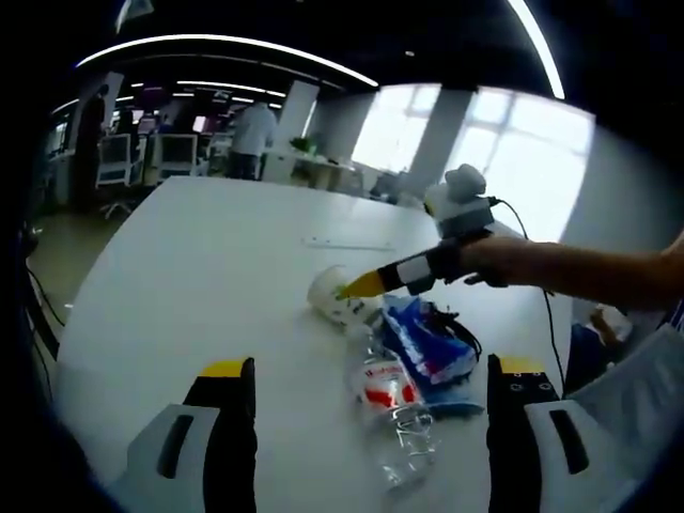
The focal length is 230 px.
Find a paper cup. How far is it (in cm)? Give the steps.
Position in the image: (353, 310)
Edge pixels: (317, 276), (369, 322)
Apparent size = sqrt((369 - 317)^2 + (322 - 276)^2) = 69 px
Physical size: about 8.7 cm
Depth = focal length * physical size / apparent size = 230 * 8.7 / 69 = 29.0 cm
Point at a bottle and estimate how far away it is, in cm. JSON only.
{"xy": [390, 410], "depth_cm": 15.3}
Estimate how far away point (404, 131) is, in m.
3.275
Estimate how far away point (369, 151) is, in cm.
394.5
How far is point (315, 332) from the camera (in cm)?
27.2
